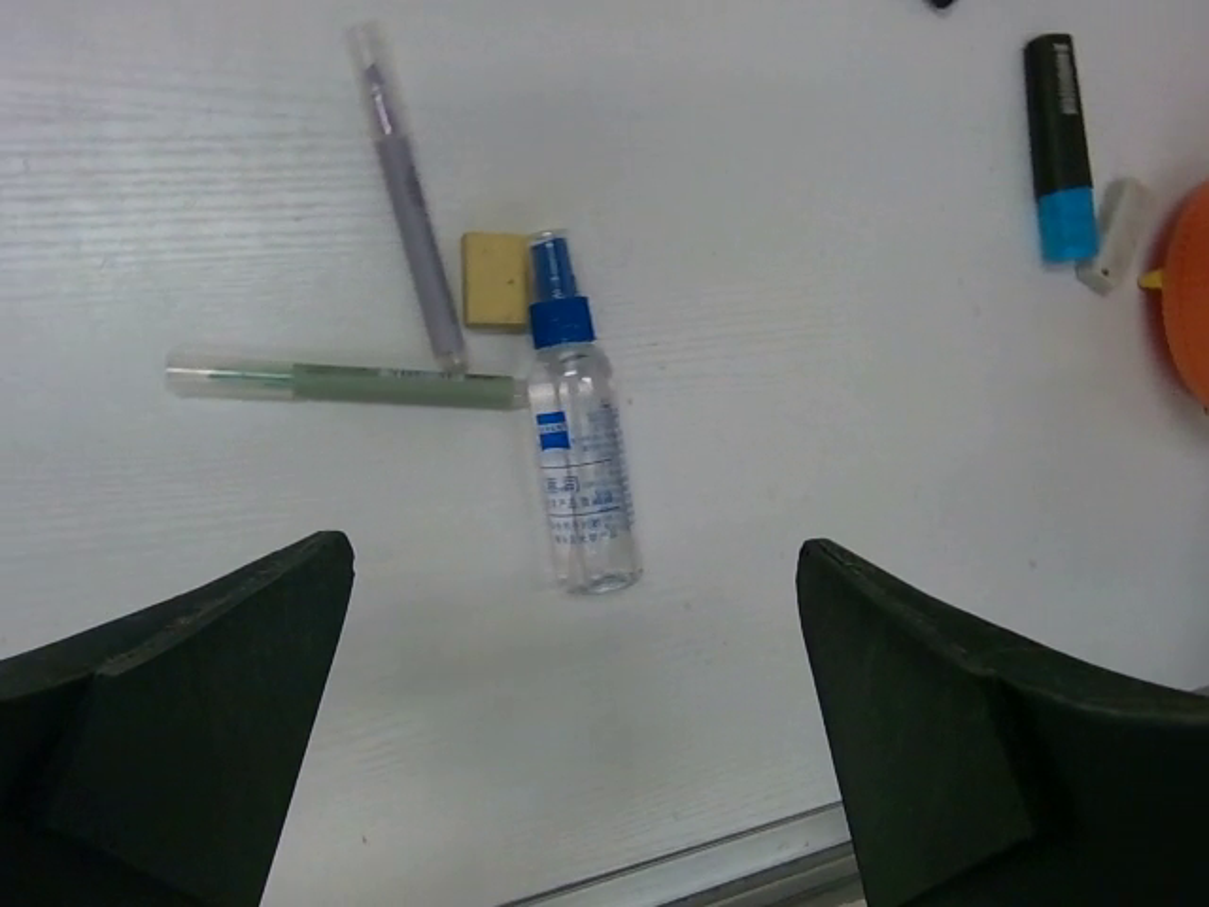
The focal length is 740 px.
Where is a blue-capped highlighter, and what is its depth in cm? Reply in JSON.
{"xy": [1064, 189], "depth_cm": 34.4}
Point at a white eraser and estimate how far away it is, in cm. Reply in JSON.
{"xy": [1126, 206], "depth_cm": 36.1}
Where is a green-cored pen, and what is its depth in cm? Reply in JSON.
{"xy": [195, 373], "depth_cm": 24.3}
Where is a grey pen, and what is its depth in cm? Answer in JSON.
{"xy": [391, 140], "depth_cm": 25.5}
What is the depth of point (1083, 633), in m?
0.383
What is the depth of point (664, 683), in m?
0.306
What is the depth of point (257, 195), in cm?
24.6
